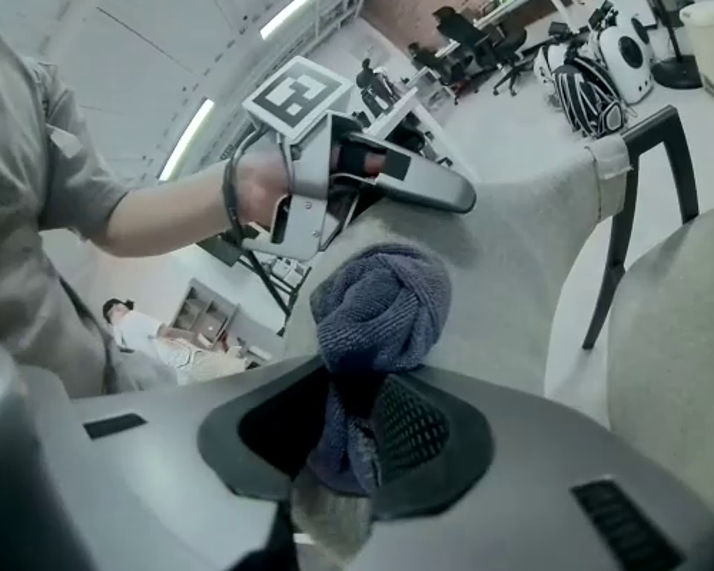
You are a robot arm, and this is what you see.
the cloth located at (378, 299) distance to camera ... 0.092 m.
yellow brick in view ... No.
